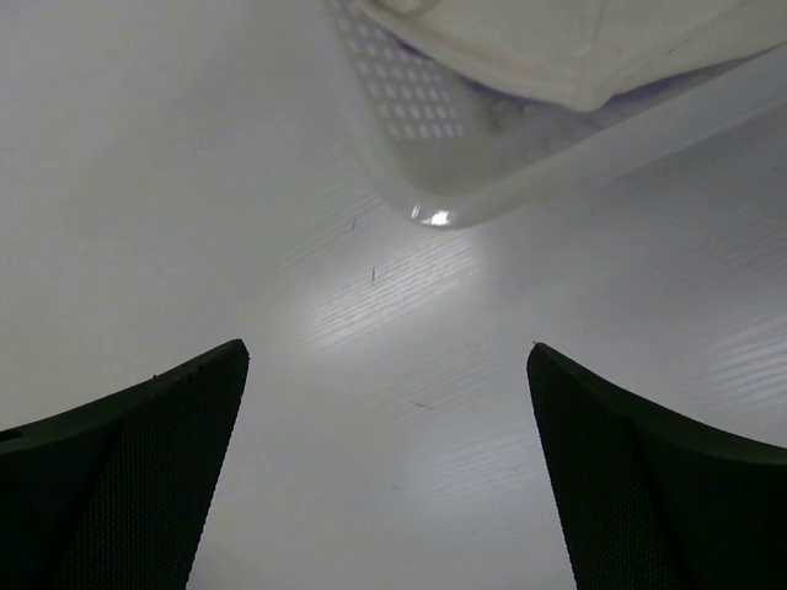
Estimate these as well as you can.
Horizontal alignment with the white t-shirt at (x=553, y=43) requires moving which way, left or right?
right
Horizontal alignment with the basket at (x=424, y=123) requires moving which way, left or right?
right
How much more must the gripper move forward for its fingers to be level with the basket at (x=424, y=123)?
about 12.9 centimeters
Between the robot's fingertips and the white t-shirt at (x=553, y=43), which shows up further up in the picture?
the white t-shirt at (x=553, y=43)
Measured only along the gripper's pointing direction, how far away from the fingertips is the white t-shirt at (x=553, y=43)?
about 12.4 centimeters
